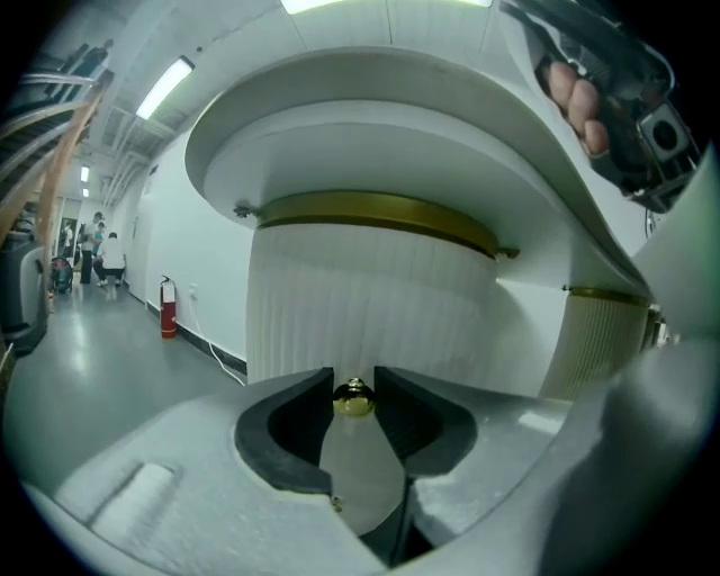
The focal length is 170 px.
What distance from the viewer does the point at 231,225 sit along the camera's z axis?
2.723 ft

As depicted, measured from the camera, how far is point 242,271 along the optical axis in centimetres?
82.2

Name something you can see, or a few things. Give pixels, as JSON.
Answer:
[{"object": "drawer", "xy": [370, 303]}, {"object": "red fire extinguisher", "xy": [169, 311]}, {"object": "small brass knob", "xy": [353, 399]}, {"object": "brass band", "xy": [377, 212]}]

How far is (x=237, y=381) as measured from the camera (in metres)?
0.756

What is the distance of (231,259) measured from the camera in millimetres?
836

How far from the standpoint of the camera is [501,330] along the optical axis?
22.82 inches

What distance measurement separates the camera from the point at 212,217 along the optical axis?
865 mm

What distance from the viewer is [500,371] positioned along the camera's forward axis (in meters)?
0.585
